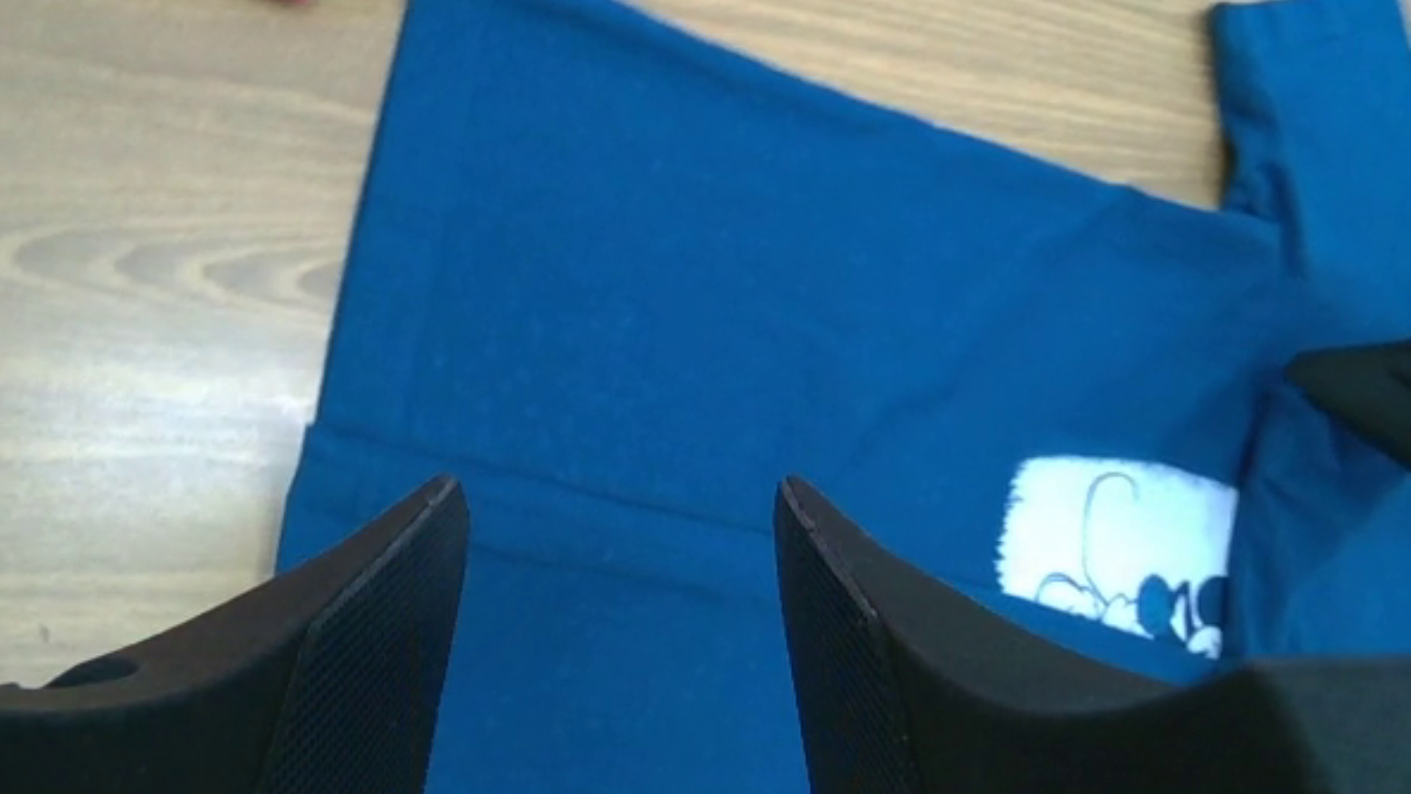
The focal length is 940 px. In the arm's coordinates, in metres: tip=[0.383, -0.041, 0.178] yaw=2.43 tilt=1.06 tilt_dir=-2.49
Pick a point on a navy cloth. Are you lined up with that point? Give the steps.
Navy cloth: pixel (661, 277)
Where the gripper would land if lowered vertically: (458, 507)
Gap right in the picture ≈ 0.068 m
Gap up in the picture ≈ 0.081 m
Picture right, in the arm's axes = (cos(yaw), sin(yaw)) = (cos(2.43), sin(2.43)) = (-0.757, 0.653)
Picture up, in the arm's axes = (-sin(yaw), cos(yaw)) = (-0.653, -0.757)
Move = gap right × picture right + gap up × picture up = 0.068 × (-0.757, 0.653) + 0.081 × (-0.653, -0.757) = (-0.104, -0.017) m
Goal = tip + move = (0.383, -0.041) + (-0.104, -0.017) = (0.279, -0.058) m
Length of the move = √((-0.104)² + (-0.017)²) = 0.105 m
Lined up (within 0.02 m)? 0.105 ≥ 0.02, so no
